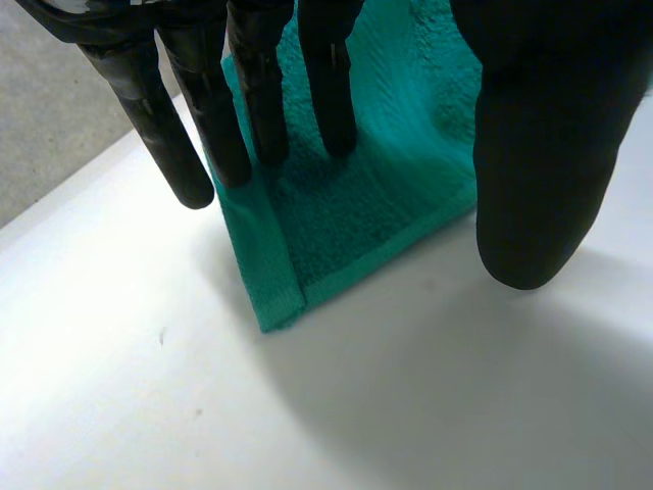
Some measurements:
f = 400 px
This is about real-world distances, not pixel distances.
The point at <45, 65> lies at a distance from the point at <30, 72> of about 2.0 cm.
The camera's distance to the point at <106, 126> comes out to 57.5 cm.
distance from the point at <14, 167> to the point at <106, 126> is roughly 12.9 cm
